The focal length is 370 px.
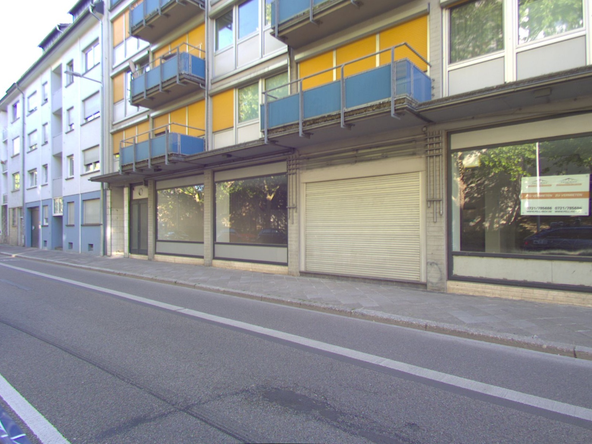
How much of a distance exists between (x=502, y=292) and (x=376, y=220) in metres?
3.00

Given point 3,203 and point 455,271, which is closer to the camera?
point 455,271

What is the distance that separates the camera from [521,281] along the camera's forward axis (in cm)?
713

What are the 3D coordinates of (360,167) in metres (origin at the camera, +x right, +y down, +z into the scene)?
(1.60, -1.32, 9.27)

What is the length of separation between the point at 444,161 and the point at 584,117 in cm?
234

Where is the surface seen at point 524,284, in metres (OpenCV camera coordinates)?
(4.29, 1.15, 7.13)

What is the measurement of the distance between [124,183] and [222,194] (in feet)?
21.8

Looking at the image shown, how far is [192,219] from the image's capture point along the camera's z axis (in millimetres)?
17076

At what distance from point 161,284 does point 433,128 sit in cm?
812

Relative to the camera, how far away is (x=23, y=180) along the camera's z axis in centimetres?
2802

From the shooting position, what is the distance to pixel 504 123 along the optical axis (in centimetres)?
726

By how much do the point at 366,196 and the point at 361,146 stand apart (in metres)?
1.20

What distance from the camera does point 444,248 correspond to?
791 cm

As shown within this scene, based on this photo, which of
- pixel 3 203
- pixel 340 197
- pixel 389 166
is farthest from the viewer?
pixel 3 203

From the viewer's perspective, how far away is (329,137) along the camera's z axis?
368 inches

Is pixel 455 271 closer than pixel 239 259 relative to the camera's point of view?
Yes

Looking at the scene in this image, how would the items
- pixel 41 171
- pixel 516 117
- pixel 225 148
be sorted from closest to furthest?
pixel 516 117 < pixel 225 148 < pixel 41 171

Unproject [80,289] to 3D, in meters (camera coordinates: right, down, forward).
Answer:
(-5.55, 1.69, 9.31)

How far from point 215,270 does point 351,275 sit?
490cm

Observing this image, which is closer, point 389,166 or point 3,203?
point 389,166

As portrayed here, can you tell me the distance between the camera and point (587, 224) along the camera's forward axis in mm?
17585

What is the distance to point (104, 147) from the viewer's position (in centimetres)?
1845

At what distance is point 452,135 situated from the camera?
7911 millimetres
